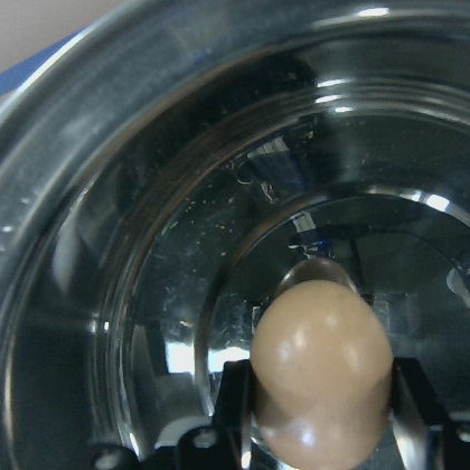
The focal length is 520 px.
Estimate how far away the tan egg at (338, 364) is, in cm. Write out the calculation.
True span ≈ 3.8 cm
Endpoints: (251, 364), (392, 364)
Span in pixels = 392 - 251 = 141 px
Depth = focal length × true span / span in pixels = 520 × 3.8 / 141 = 14.0 cm
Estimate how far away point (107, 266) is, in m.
0.165
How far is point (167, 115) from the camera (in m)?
0.136
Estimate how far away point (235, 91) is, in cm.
14.7
